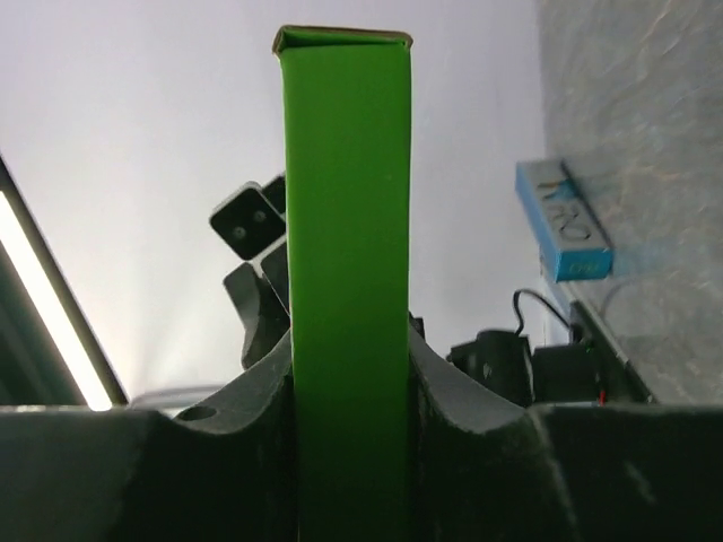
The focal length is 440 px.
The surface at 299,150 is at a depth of 3.3 inches.
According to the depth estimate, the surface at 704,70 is 9.0 inches from the camera.
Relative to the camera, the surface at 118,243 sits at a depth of 32.9 inches.
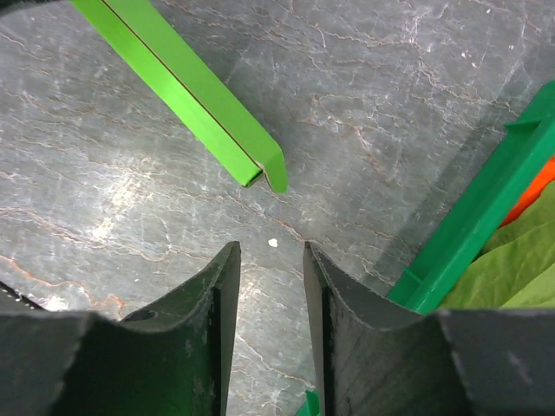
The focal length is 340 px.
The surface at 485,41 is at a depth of 9.4 inches.
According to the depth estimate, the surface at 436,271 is 7.9 inches from the camera.
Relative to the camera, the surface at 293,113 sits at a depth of 9.6 inches.
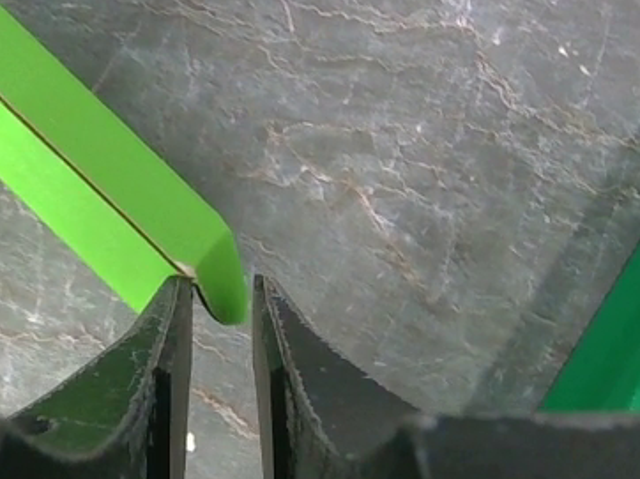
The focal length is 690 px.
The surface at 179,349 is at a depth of 4.5 inches.
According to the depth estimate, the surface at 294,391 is 3.5 inches from the camera.
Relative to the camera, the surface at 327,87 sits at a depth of 9.6 inches.
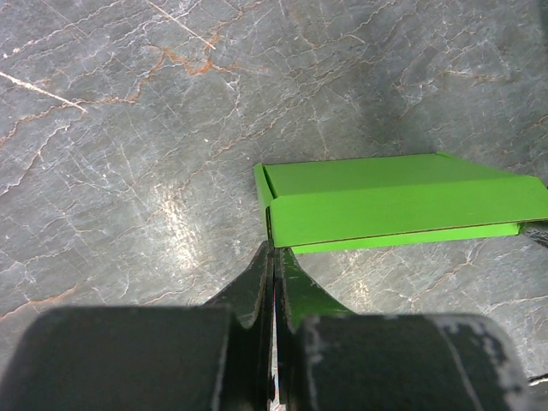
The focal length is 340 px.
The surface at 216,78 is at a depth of 8.3 inches.
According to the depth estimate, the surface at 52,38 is 7.8 inches from the camera.
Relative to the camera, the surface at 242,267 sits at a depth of 9.1 inches.
